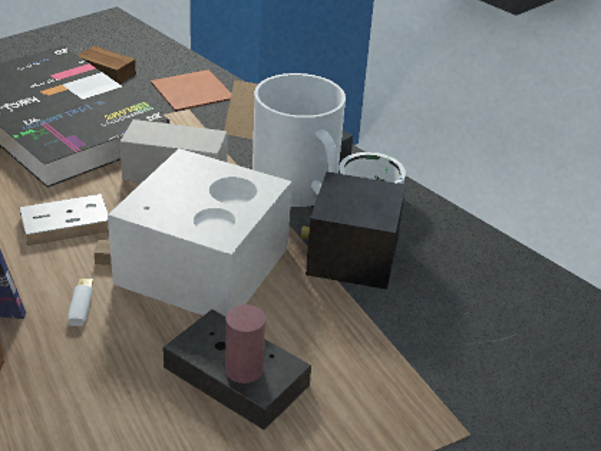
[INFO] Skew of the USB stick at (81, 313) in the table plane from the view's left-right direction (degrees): 88 degrees
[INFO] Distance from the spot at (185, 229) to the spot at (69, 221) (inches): 6.5 inches
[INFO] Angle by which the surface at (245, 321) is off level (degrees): 0 degrees
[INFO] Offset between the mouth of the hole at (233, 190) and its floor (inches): 0.5 inches
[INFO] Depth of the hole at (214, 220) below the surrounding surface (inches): 0.2 inches
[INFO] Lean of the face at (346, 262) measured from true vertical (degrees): 0 degrees
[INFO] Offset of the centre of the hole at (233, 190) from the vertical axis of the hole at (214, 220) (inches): 1.9 inches
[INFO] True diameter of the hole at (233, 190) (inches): 1.7 inches
